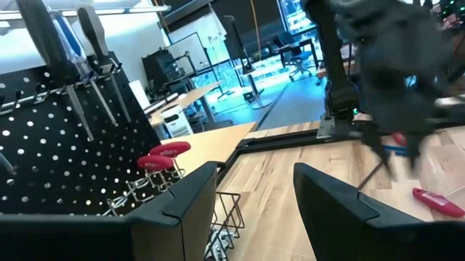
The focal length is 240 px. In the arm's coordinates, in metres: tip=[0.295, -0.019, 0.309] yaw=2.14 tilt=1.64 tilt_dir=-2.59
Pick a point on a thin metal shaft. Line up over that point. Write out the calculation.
Thin metal shaft: pixel (112, 76)
Where the gripper would land: below the image
Gap right in the image ≈ -0.190 m
Gap up in the image ≈ 0.290 m
Image right, in the arm's axes = (cos(yaw), sin(yaw)) = (cos(2.14), sin(2.14)) = (-0.539, 0.842)
Image up, in the arm's axes = (-sin(yaw), cos(yaw)) = (-0.842, -0.539)
Move = gap right × image right + gap up × image up = -0.190 × (-0.539, 0.842) + 0.290 × (-0.842, -0.539) = (-0.142, -0.316) m
Goal = tip + move = (0.295, -0.019) + (-0.142, -0.316) = (0.153, -0.335) m
Distance to move = √((-0.142)² + (-0.316)²) = 0.346 m
Lined up already (within 0.02 m)? 0.346 ≥ 0.02, so no
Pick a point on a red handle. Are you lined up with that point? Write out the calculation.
Red handle: pixel (170, 149)
Where the gripper would land: below the image
Gap right in the image ≈ -0.147 m
Gap up in the image ≈ 0.289 m
Image right, in the arm's axes = (cos(yaw), sin(yaw)) = (cos(2.14), sin(2.14)) = (-0.539, 0.842)
Image up, in the arm's axes = (-sin(yaw), cos(yaw)) = (-0.842, -0.539)
Move = gap right × image right + gap up × image up = -0.147 × (-0.539, 0.842) + 0.289 × (-0.842, -0.539) = (-0.164, -0.280) m
Goal = tip + move = (0.295, -0.019) + (-0.164, -0.280) = (0.131, -0.299) m
Distance to move = √((-0.164)² + (-0.280)²) = 0.324 m
Lined up (within 0.02 m)? 0.324 ≥ 0.02, so no
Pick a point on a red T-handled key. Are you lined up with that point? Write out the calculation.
Red T-handled key: pixel (433, 199)
Where the gripper would land: below the image
Gap right in the image ≈ 0.257 m
Gap up in the image ≈ 0.248 m
Image right, in the arm's axes = (cos(yaw), sin(yaw)) = (cos(2.14), sin(2.14)) = (-0.539, 0.842)
Image up, in the arm's axes = (-sin(yaw), cos(yaw)) = (-0.842, -0.539)
Move = gap right × image right + gap up × image up = 0.257 × (-0.539, 0.842) + 0.248 × (-0.842, -0.539) = (-0.347, 0.083) m
Goal = tip + move = (0.295, -0.019) + (-0.347, 0.083) = (-0.052, 0.064) m
Distance to move = √((-0.347)² + 0.083²) = 0.357 m
Lined up (within 0.02 m)? 0.357 ≥ 0.02, so no
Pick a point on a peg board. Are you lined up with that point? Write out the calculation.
Peg board: pixel (75, 170)
Where the gripper would land: below the image
Gap right in the image ≈ -0.254 m
Gap up in the image ≈ 0.201 m
Image right, in the arm's axes = (cos(yaw), sin(yaw)) = (cos(2.14), sin(2.14)) = (-0.539, 0.842)
Image up, in the arm's axes = (-sin(yaw), cos(yaw)) = (-0.842, -0.539)
Move = gap right × image right + gap up × image up = -0.254 × (-0.539, 0.842) + 0.201 × (-0.842, -0.539) = (-0.032, -0.322) m
Goal = tip + move = (0.295, -0.019) + (-0.032, -0.322) = (0.263, -0.341) m
Distance to move = √((-0.032)² + (-0.322)²) = 0.324 m
Lined up (within 0.02 m)? 0.324 ≥ 0.02, so no
